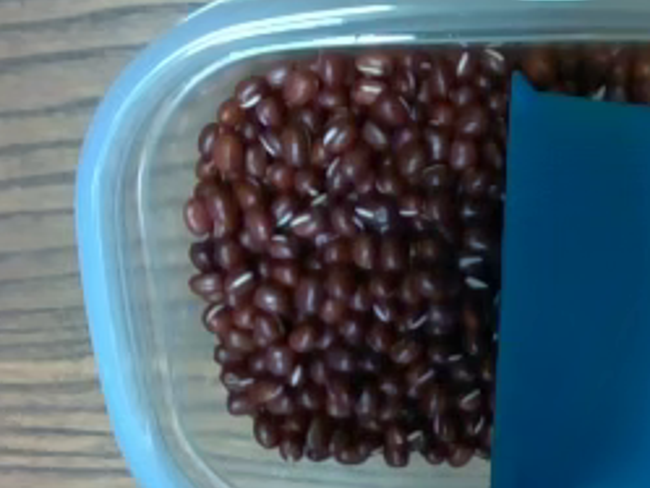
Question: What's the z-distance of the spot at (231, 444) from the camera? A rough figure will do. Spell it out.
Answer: nineteen centimetres

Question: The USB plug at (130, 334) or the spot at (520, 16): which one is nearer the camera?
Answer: not in the image

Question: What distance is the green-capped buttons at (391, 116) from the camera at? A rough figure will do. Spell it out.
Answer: not in the image

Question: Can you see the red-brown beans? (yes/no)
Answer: yes

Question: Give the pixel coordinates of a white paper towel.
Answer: not in the image

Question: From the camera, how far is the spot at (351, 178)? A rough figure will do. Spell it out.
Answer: eighteen centimetres

